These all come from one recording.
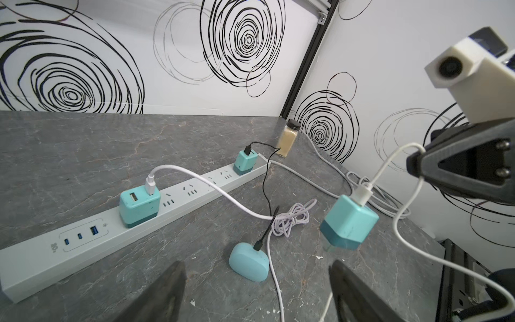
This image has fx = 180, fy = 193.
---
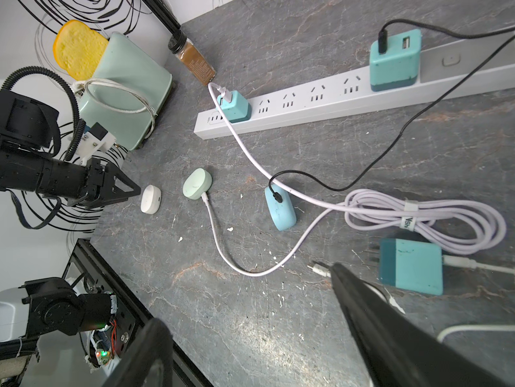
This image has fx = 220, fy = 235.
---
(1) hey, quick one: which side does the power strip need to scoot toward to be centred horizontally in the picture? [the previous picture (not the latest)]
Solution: Right
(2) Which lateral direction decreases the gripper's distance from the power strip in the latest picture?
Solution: Right
